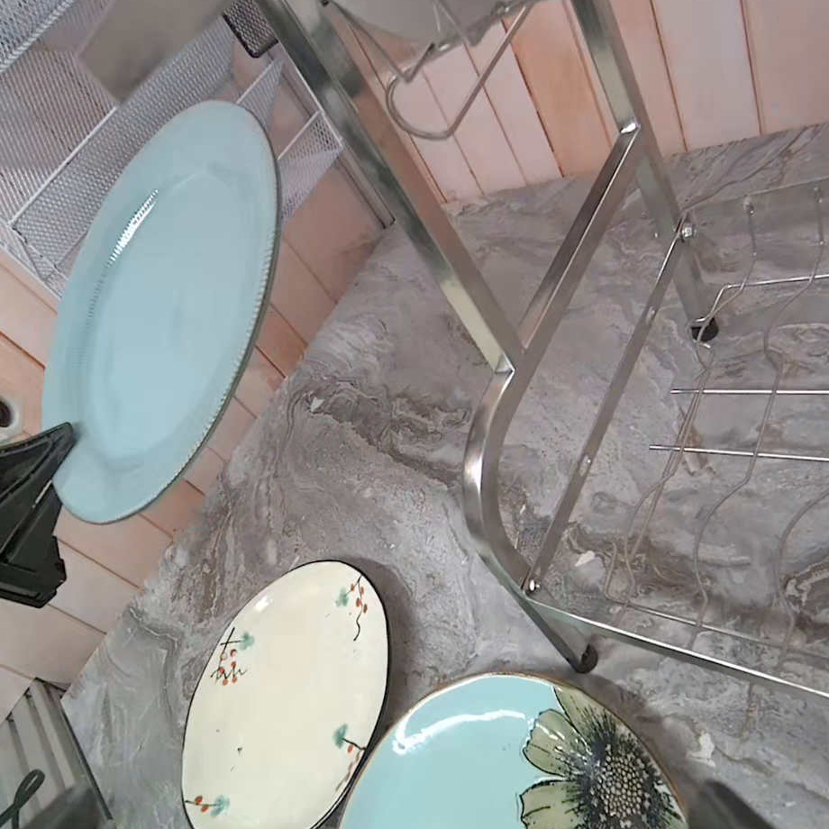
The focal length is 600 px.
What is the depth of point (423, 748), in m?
0.351
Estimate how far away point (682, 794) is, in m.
0.277
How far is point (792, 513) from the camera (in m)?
0.317
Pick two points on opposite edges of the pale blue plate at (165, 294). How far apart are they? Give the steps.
Actual size ~ 21.8 cm
Edge pixels: (77, 516), (244, 109)
Apparent size = sqrt((244 - 77)**2 + (516 - 109)**2) = 440 px
